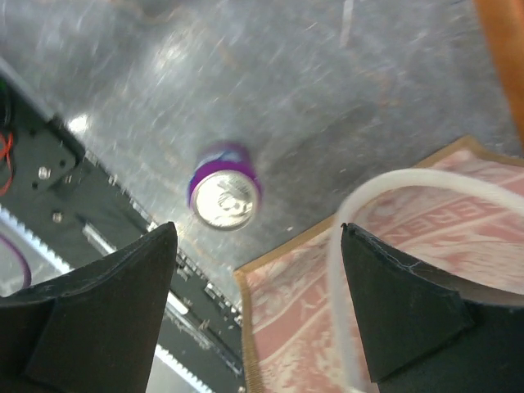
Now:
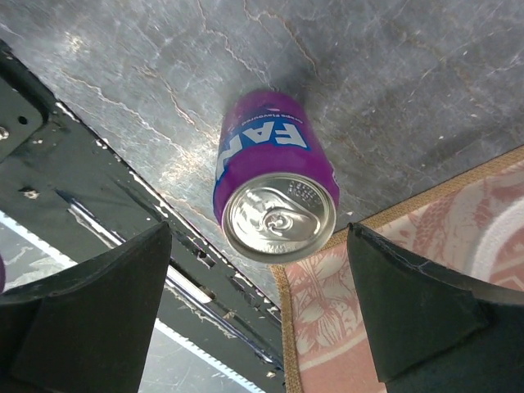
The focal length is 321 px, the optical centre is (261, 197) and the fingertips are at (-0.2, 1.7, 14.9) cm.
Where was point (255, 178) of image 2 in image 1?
[212, 174]
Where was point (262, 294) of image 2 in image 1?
[229, 303]
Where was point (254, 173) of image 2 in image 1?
[211, 171]
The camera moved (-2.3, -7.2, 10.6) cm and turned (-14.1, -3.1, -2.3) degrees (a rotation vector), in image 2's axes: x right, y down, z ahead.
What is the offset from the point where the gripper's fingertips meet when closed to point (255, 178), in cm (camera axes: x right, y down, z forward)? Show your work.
Match in image 1: (212, 174)
Lens distortion: small
Corrected for the turn = (212, 174) rotated by (14.1, 3.1, 2.3) degrees = (230, 90)
Disparity in y = 90 - 178 = -88 px
Pixels from centre = 90 - 197 = -107 px
Depth = (focal length * move down - pixels from centre * move ahead) / disparity = (321 * (-7.2) - (-107) * 10.6) / (-88) = (-2311.2 - (-1134.2)) / (-88) = -1177 / (-88) = 13.4 cm
Right of the camera = (x - centre x) * depth / focal length = (255 - 261) * 13.4 / 321 = -0.3 cm
Down from the camera = (y - centre y) * depth / focal length = (178 - 197) * 13.4 / 321 = -0.8 cm
From the fingertips = (right, down, depth) - fingertips = (-0.3, -0.8, 13.4) - (-0.2, 1.7, 14.9) = (-0.1, -2.5, -1.5) cm
Between the fingers? no
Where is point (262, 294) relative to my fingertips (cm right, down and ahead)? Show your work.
Match in image 1: (229, 303)
Lens distortion: small
Corrected for the turn = (229, 303) rotated by (14.1, 3.1, 2.3) degrees = (245, 219)
Disparity in y = 219 - 294 = -75 px
Pixels from centre = 219 - 197 = 22 px
Depth = (focal length * move down - pixels from centre * move ahead) / disparity = (321 * (-7.2) - 22 * 10.6) / (-75) = (-2311.2 - 233.2) / (-75) = -2544.4 / (-75) = 33.9 cm
Right of the camera = (x - centre x) * depth / focal length = (262 - 261) * 33.9 / 321 = 0.1 cm
Down from the camera = (y - centre y) * depth / focal length = (294 - 197) * 33.9 / 321 = 10.2 cm
From the fingertips = (right, down, depth) - fingertips = (0.1, 10.2, 33.9) - (-0.2, 1.7, 14.9) = (0.3, 8.5, 19.0) cm
Between the fingers? no
